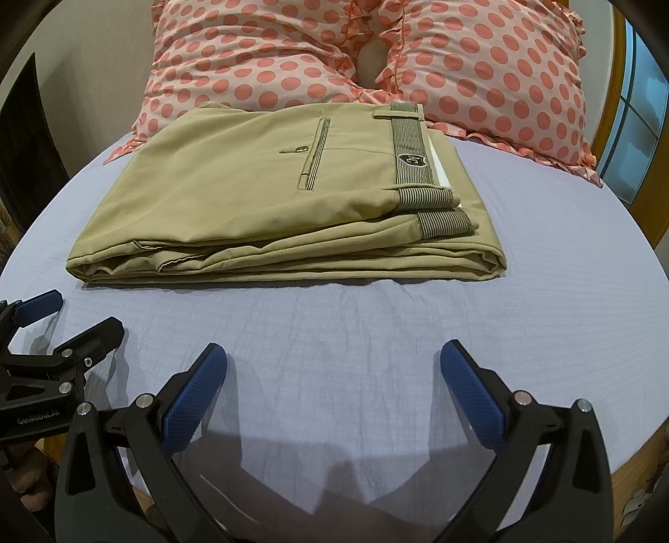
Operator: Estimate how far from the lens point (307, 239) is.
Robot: 13.2 centimetres
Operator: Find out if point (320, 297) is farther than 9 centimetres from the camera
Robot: yes
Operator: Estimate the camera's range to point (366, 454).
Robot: 8.6 centimetres
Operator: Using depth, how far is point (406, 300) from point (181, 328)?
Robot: 12.3 centimetres
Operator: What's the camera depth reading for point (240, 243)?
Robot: 13.2 centimetres
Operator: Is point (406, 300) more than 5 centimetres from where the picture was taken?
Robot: yes
